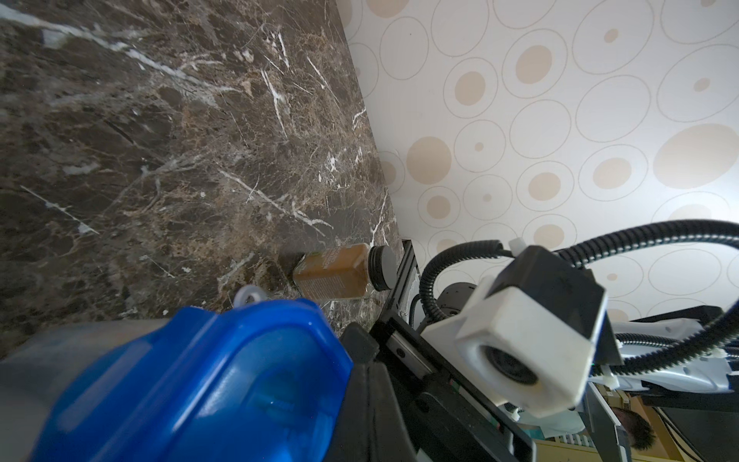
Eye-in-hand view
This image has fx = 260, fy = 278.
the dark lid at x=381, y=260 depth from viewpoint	24.6 cm
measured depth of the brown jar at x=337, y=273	26.0 cm
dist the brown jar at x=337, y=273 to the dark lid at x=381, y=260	4.7 cm
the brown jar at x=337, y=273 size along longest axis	11.0 cm
